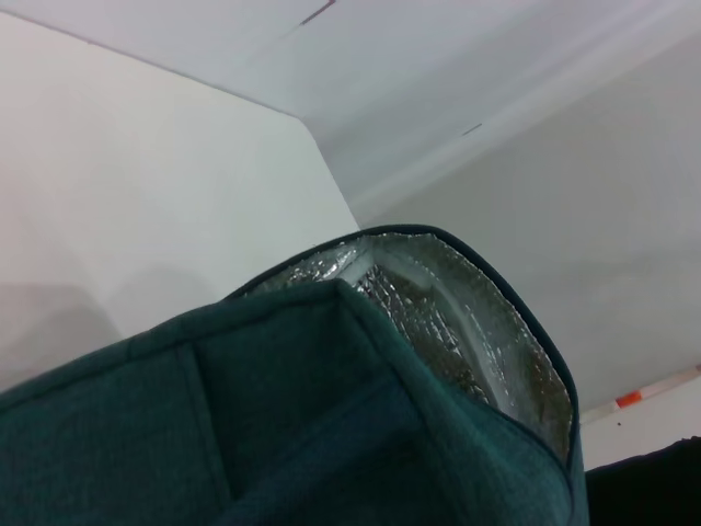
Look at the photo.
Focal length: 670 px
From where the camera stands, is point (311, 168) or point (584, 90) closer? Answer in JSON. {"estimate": "point (311, 168)"}
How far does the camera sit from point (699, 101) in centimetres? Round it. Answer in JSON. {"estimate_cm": 126}
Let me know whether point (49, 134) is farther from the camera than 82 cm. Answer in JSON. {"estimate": false}
